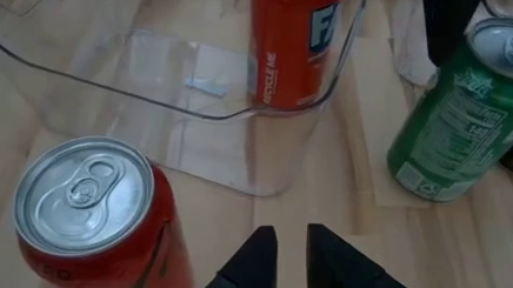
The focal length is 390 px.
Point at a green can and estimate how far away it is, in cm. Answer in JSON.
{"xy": [495, 86], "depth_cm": 20.1}
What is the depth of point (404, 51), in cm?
39.6
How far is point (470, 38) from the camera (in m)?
0.210
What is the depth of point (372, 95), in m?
0.360
